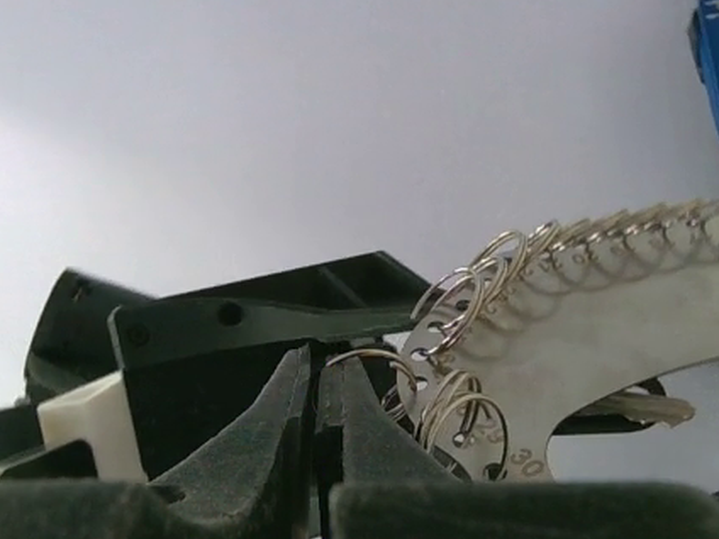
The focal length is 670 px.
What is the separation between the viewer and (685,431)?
2.400 ft

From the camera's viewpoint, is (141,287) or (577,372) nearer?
(577,372)

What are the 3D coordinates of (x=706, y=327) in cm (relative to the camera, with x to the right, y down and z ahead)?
(8.5, 1.4, 16.3)

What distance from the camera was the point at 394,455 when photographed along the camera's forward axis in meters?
0.086

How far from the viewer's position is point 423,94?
698mm

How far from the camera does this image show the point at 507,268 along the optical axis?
0.168m

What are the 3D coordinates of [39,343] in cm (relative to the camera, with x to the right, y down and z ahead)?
(-14.2, 3.3, 29.2)

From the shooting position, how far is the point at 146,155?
0.729 meters

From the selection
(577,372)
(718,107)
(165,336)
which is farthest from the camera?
(718,107)

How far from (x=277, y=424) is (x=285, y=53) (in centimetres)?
66.2

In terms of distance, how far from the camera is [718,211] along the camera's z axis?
0.159 metres

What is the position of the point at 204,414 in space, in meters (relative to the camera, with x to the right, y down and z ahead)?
(-0.052, 0.049, 0.224)

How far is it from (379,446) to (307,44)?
670 mm

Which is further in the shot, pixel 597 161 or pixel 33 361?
pixel 597 161

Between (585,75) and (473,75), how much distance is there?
4.42 inches

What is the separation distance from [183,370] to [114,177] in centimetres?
57.3

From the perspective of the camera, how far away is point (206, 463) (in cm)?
8.4

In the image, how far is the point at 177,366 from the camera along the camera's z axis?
220 millimetres

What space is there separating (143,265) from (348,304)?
22.23 inches

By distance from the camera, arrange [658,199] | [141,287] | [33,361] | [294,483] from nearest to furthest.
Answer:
[294,483] < [33,361] < [658,199] < [141,287]

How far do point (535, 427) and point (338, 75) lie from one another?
0.595 metres

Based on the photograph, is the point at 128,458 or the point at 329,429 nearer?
the point at 329,429

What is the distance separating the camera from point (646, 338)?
0.165 metres
